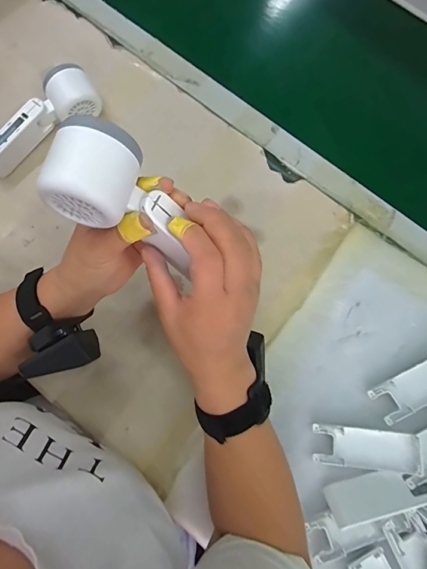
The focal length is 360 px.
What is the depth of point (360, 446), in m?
0.380
